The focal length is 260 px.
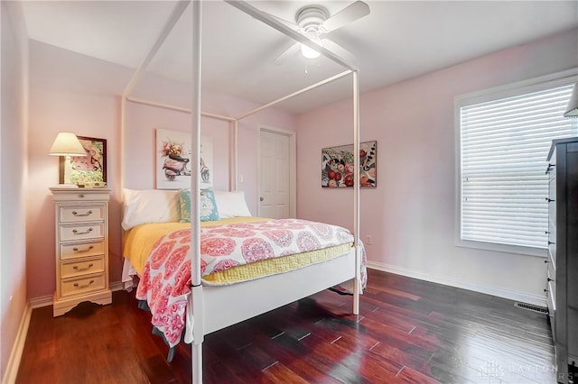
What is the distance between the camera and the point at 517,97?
2.50 meters

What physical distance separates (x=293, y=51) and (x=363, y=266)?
6.44 feet

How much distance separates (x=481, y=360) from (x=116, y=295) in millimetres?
3099

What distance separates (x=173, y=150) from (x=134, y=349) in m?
2.15

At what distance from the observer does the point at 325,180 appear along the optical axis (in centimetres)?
420

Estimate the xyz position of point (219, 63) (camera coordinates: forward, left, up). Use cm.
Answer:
(279, 75, 138)

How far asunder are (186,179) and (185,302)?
7.41 feet

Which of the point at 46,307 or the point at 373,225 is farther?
the point at 373,225

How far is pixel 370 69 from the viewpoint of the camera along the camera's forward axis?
2.97 metres

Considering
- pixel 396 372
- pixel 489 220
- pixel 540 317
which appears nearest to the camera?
pixel 396 372

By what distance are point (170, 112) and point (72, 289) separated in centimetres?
209

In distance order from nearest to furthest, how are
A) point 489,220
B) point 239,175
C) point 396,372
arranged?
1. point 396,372
2. point 489,220
3. point 239,175

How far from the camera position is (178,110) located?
10.6 ft

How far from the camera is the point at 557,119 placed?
2.31m

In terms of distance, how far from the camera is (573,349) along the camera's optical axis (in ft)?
4.55

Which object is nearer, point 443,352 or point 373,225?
point 443,352

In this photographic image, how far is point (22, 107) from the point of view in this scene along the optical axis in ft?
6.47

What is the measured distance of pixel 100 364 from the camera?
5.11 ft

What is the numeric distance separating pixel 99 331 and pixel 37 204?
52.8 inches

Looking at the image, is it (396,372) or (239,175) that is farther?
(239,175)

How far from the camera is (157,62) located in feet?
9.12

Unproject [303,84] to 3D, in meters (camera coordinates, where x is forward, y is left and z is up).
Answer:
(3.40, -0.19, 1.41)

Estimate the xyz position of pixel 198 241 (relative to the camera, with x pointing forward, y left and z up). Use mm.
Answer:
(1273, 444, -241)
